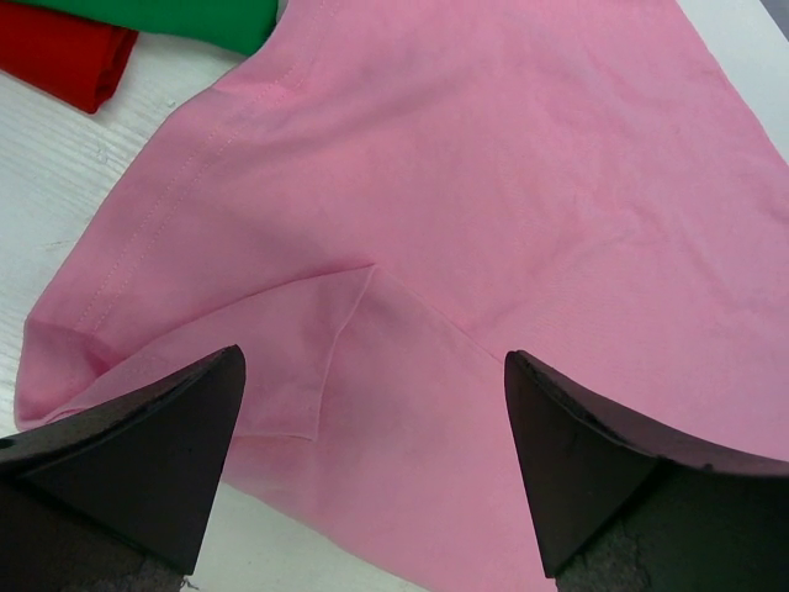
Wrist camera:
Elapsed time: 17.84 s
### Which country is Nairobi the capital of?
Kenya

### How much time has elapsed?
The elapsed time is 17.84 s.

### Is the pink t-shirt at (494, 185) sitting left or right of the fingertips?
right

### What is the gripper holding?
Nothing, it looks empty

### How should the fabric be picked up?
Pinch an edge and lift gently

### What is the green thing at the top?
It looks like a piece of folded green fabric.

